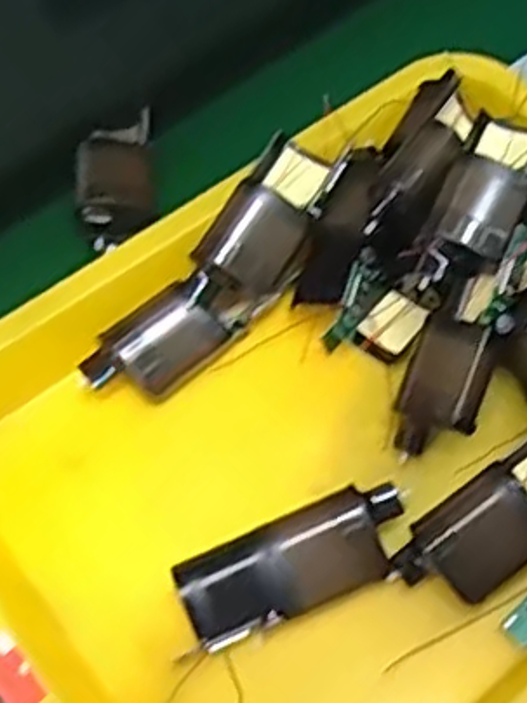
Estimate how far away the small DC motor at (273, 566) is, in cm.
37.3
